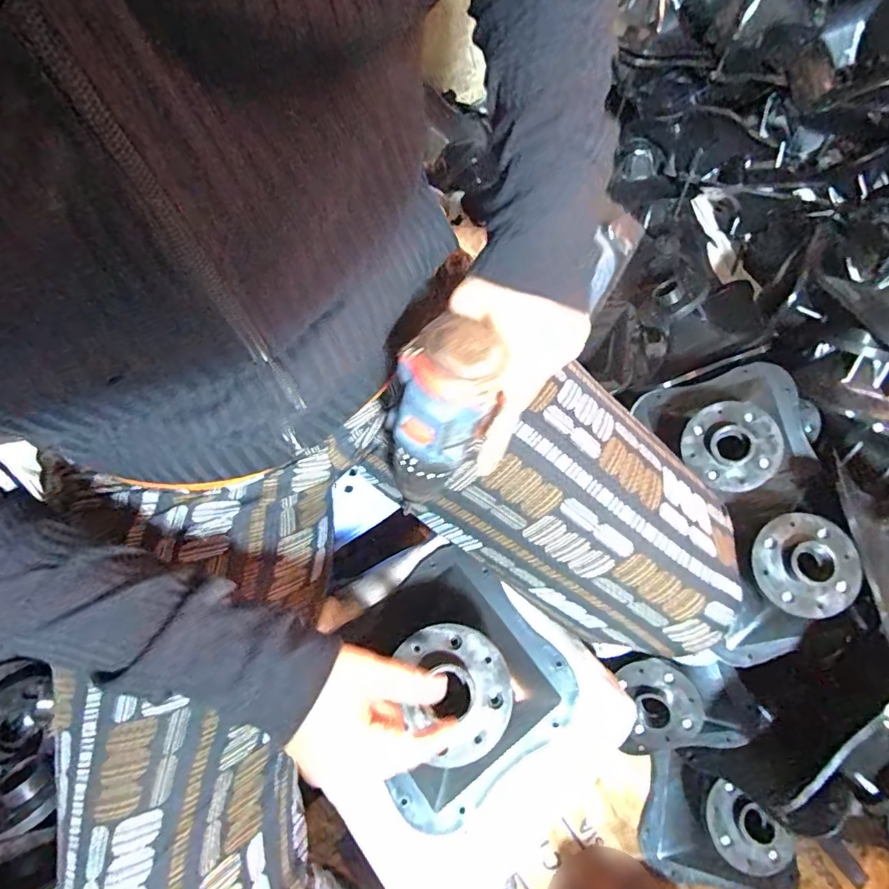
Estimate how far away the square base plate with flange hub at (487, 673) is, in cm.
42.6
